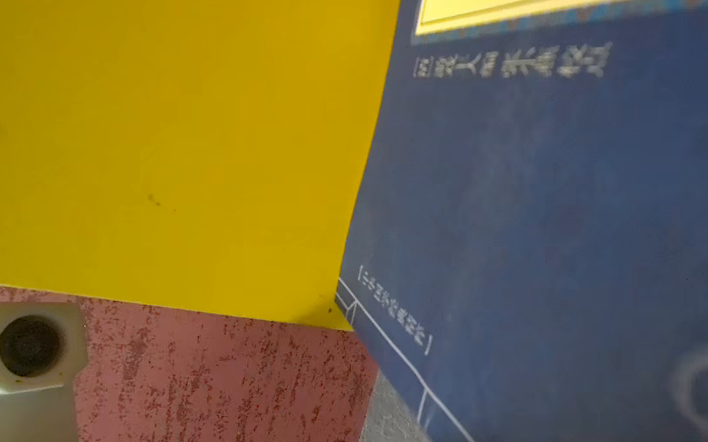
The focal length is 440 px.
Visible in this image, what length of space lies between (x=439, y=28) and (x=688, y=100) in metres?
0.077

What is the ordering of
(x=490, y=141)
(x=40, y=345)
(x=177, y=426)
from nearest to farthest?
(x=490, y=141) → (x=40, y=345) → (x=177, y=426)

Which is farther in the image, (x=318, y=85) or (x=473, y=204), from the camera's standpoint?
(x=318, y=85)

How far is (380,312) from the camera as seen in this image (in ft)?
0.424

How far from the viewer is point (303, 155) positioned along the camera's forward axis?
5.77 inches

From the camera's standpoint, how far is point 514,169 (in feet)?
0.279

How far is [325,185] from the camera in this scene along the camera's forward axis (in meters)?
0.151

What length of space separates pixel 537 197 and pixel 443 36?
0.059 m

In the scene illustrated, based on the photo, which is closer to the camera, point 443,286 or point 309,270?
point 443,286

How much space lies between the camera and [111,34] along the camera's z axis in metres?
0.125

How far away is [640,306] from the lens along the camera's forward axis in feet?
0.187

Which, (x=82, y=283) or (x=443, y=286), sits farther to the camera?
(x=82, y=283)

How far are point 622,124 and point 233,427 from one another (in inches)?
19.55

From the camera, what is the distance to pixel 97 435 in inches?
16.96

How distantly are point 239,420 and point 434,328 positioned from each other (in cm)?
43.8

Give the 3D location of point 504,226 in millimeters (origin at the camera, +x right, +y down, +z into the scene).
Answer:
(31, 1, 85)

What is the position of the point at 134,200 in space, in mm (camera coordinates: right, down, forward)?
(-59, -4, 134)

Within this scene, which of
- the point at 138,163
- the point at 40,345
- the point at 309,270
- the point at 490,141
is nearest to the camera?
the point at 490,141

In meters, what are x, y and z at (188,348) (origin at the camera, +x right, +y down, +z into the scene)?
(-0.158, 0.119, 0.450)

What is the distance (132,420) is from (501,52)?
0.472 m

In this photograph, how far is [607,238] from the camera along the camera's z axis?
6.3cm

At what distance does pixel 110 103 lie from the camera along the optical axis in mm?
128

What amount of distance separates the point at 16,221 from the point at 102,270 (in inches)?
0.83
